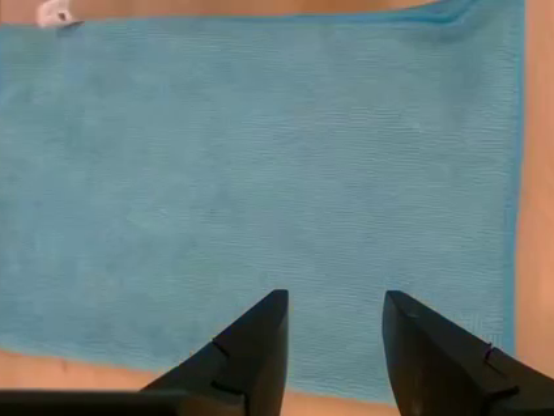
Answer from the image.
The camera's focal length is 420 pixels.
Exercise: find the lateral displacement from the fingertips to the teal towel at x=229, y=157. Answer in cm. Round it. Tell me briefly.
From here, 5 cm left.
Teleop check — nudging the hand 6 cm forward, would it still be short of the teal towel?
Yes
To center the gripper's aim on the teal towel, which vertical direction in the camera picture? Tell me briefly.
Up in the wrist-cam view.
